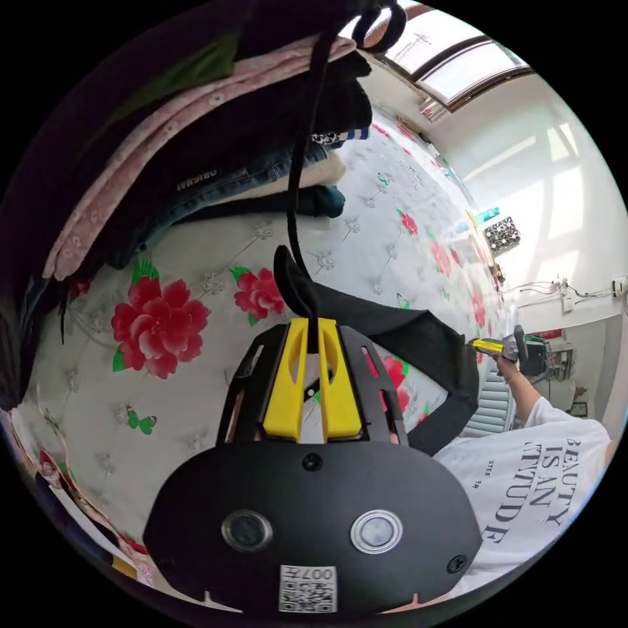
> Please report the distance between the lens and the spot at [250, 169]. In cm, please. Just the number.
16.3
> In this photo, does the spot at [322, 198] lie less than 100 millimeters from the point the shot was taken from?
no
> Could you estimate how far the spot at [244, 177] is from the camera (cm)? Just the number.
16.8
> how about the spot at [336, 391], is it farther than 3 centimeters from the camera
yes
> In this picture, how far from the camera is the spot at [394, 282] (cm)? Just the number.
37.4
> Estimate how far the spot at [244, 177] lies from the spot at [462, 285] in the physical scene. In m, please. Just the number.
0.768
